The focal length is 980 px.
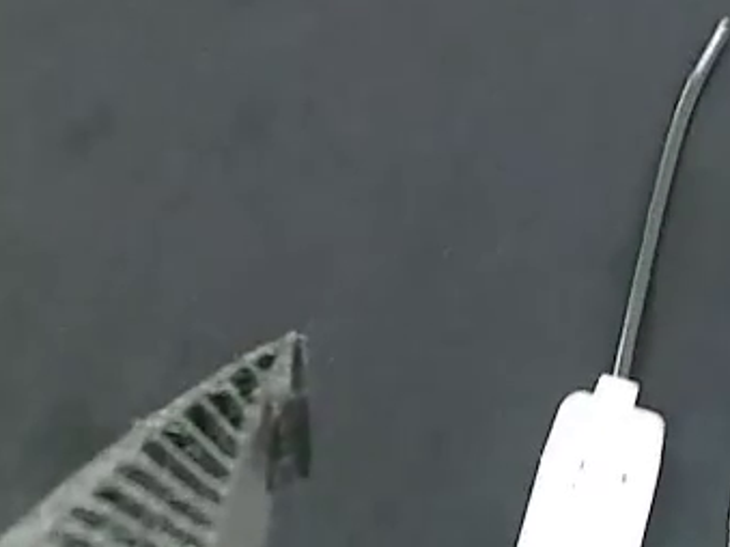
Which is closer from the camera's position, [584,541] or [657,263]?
[584,541]

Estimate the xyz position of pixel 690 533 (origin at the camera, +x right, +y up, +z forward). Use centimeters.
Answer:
(9.3, -7.4, 28.5)

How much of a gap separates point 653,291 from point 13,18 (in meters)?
0.22

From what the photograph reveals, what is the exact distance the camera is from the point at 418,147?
0.30 meters

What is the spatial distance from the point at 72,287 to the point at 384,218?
0.10 m

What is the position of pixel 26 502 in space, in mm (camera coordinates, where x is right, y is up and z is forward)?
(-96, -65, 288)

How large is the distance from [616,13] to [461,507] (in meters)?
0.16

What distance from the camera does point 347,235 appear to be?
0.975ft

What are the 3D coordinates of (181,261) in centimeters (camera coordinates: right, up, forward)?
(-5.5, 0.4, 29.7)

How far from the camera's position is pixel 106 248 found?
0.975 feet

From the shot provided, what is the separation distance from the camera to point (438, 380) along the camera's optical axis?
0.29 meters

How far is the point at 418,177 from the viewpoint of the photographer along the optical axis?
30.0cm

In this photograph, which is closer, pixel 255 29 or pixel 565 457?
pixel 565 457

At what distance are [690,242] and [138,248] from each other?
16.7cm

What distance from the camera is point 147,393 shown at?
11.47 inches

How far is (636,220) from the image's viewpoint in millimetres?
297

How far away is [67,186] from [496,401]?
145 millimetres

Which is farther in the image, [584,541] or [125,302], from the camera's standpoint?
[125,302]

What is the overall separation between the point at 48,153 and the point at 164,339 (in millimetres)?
68

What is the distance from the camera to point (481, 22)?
306 mm

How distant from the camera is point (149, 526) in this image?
0.10m
